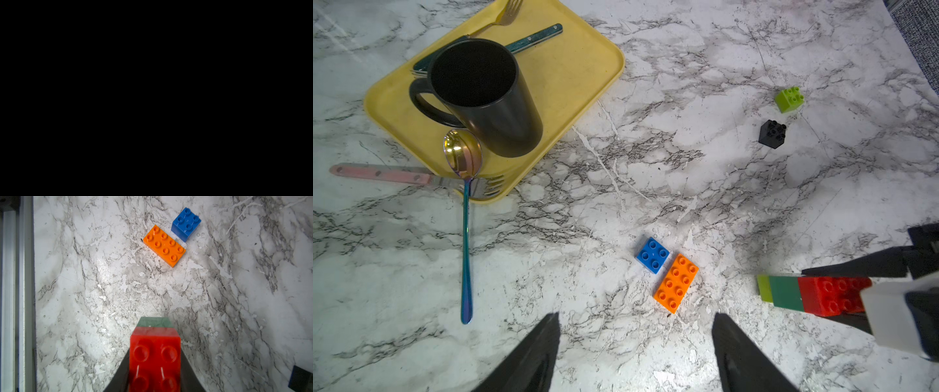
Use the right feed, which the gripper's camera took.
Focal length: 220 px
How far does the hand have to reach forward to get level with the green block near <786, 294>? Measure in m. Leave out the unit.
0.103
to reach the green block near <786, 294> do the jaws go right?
yes
